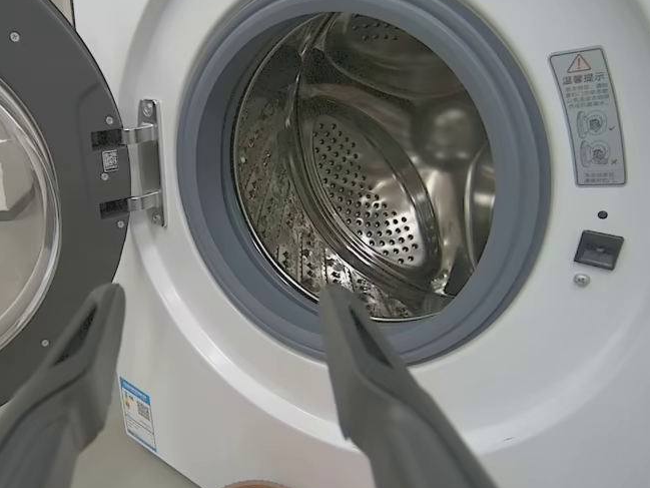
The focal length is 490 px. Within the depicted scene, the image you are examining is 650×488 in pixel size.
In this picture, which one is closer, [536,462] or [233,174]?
[536,462]

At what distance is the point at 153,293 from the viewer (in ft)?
1.84

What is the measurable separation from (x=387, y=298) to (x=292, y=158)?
0.27 meters

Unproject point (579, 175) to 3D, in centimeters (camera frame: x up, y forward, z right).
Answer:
(4.1, 34.2, 15.1)

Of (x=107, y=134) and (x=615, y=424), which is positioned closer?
(x=615, y=424)

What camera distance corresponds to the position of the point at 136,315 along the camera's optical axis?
1.912 feet

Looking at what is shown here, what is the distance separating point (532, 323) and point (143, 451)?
0.60 meters

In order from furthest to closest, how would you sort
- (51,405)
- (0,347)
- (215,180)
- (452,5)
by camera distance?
(215,180) → (0,347) → (452,5) → (51,405)

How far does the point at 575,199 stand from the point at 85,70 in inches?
15.91

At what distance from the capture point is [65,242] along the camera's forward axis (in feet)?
1.47

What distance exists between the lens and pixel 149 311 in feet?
1.89

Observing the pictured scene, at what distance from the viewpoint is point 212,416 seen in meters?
0.58

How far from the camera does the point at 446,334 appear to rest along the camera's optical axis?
1.362 feet

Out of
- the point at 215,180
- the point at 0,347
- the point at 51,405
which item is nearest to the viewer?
the point at 51,405

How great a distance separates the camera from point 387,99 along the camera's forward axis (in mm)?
745

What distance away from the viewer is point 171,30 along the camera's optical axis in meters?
0.46

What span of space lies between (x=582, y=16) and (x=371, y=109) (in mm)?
459

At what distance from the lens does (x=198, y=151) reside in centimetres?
49.5

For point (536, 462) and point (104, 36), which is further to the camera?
point (104, 36)

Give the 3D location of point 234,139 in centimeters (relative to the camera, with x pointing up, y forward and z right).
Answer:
(11.6, 54.4, -10.0)

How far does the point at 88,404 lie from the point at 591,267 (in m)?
0.35

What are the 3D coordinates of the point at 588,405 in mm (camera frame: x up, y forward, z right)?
(-107, 363, 169)

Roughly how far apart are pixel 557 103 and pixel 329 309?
0.29 metres
